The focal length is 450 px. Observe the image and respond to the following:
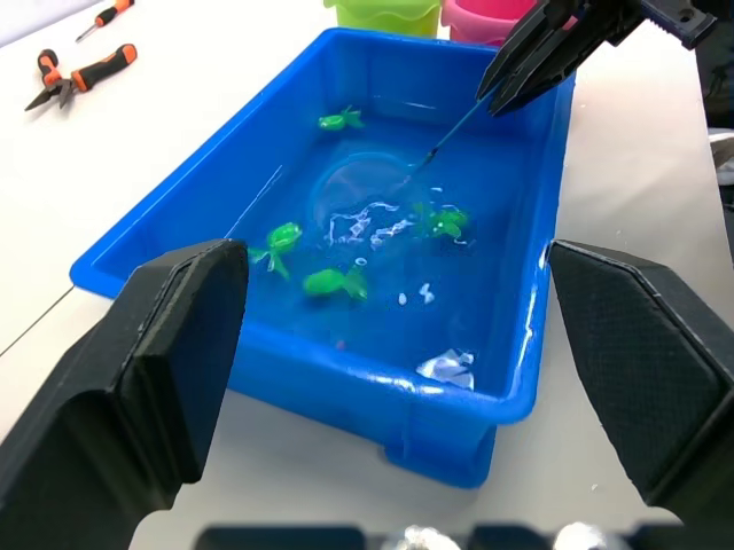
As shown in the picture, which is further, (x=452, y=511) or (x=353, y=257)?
(x=353, y=257)

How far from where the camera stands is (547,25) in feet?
0.757

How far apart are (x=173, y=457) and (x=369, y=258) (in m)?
0.204

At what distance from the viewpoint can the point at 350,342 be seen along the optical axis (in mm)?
228

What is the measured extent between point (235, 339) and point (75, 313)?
0.215 meters

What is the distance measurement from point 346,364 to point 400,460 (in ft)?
0.211

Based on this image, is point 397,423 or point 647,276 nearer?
point 647,276

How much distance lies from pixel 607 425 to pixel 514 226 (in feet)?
0.687

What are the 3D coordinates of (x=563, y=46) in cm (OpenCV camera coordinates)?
(10.5, -11.7, 22.8)

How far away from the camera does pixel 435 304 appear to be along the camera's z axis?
0.787ft

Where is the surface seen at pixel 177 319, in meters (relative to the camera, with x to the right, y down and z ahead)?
(-0.026, 0.006, 0.062)

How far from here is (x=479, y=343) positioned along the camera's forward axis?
22.3 cm

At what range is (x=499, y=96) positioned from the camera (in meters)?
0.265

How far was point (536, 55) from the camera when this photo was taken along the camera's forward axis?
237mm

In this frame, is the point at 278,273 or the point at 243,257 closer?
the point at 243,257

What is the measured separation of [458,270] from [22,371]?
0.779 ft

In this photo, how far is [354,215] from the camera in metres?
0.286

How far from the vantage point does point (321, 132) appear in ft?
1.145

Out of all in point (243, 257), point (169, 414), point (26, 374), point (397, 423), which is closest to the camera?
point (169, 414)

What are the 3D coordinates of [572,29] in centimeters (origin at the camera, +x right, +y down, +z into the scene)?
(10.7, -12.4, 22.3)

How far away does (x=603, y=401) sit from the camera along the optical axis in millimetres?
78

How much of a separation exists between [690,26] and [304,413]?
24.7 cm

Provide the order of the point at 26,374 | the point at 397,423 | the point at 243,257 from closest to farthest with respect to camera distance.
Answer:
1. the point at 243,257
2. the point at 397,423
3. the point at 26,374
